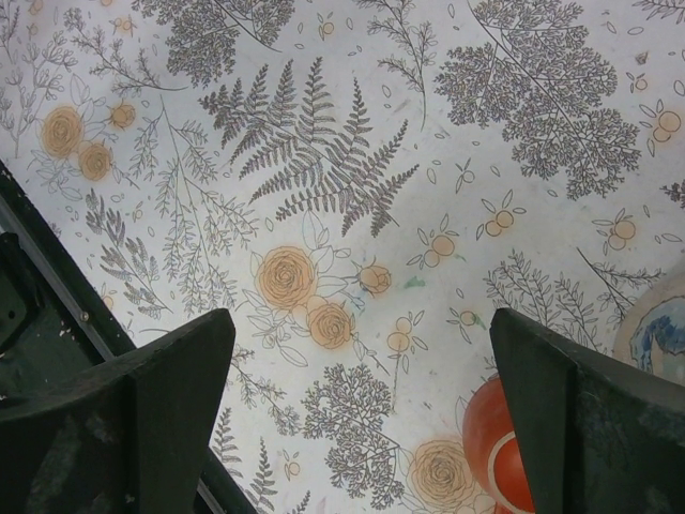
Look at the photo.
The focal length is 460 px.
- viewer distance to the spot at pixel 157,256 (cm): 32.3
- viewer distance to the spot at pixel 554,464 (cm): 10.0
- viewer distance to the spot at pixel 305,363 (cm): 28.4
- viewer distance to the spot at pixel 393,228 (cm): 27.3
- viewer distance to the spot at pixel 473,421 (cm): 22.6
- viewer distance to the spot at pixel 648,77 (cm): 23.6
